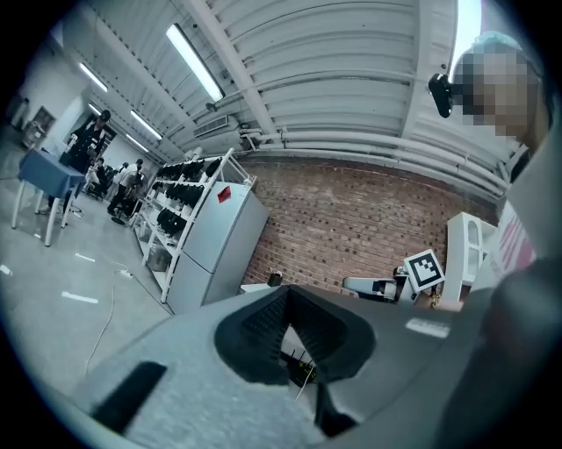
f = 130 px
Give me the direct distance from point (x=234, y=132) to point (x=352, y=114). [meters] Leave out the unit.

1.9

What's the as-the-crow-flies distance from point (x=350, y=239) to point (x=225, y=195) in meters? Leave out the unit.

1.4

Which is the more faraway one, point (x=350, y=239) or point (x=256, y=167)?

point (x=256, y=167)

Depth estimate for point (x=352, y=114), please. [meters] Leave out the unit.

1.3

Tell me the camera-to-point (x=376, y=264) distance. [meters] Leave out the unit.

1.1

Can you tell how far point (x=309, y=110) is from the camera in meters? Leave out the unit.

1.5

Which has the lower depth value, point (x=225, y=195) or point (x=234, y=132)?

point (x=225, y=195)

